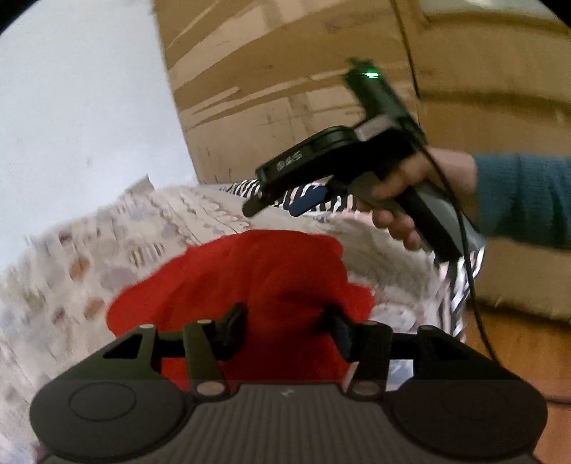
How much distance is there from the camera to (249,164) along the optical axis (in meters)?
1.188

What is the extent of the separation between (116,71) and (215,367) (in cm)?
173.0

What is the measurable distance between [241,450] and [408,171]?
0.209 metres

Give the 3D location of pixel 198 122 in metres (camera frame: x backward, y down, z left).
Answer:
(-1.294, -0.697, 0.503)

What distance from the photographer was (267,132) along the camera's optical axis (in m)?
1.010

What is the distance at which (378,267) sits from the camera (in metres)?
0.293

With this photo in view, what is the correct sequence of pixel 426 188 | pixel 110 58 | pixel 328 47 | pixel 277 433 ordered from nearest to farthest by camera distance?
pixel 277 433
pixel 426 188
pixel 328 47
pixel 110 58

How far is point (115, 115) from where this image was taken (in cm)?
111.6

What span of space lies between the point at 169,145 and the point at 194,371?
1.636 meters

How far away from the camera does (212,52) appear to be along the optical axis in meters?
0.947

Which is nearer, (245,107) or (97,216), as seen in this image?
(97,216)

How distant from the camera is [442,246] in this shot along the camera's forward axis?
20.0 cm

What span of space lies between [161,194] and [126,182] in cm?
79.5

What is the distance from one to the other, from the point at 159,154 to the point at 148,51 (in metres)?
0.710

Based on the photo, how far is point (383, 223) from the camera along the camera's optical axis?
0.218 m

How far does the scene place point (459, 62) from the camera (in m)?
0.442

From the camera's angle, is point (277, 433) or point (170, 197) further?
point (170, 197)

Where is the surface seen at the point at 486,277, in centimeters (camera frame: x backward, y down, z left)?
(-70.2, 9.7, -65.9)

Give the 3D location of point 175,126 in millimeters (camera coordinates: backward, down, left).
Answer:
(-1396, -745, 692)

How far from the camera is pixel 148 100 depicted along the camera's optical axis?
1.228 m

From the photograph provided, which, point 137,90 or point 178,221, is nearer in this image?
point 178,221

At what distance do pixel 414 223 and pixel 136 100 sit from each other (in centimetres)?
162.2

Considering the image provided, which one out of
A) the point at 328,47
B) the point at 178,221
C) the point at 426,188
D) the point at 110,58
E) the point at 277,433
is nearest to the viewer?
the point at 277,433
